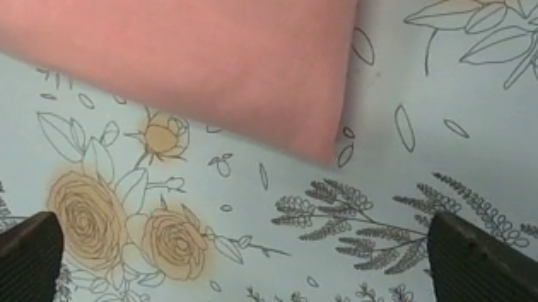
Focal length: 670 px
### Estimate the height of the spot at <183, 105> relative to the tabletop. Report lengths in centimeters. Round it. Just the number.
2

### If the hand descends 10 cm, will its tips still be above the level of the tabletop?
No.

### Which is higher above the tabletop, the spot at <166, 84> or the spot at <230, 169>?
spot at <166, 84>

